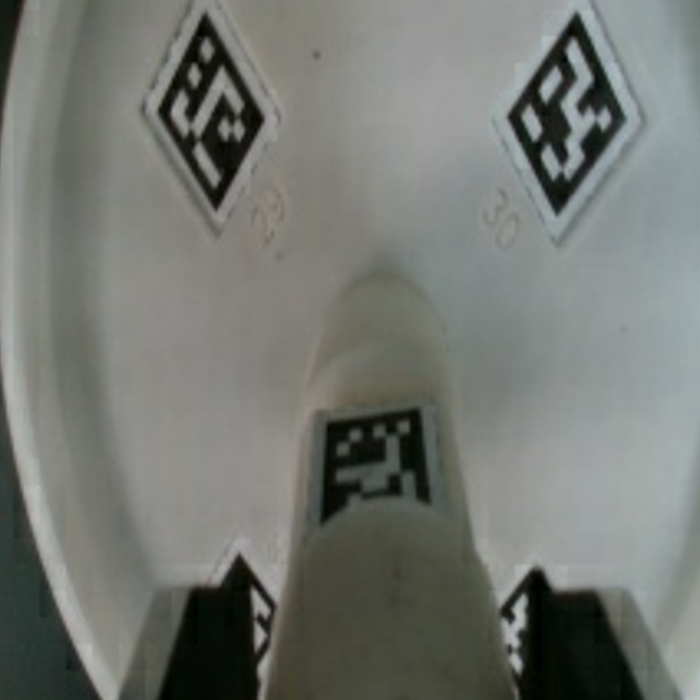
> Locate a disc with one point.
[384, 117]
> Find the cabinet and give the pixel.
I can't find the cabinet in this picture.
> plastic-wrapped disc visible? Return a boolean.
false
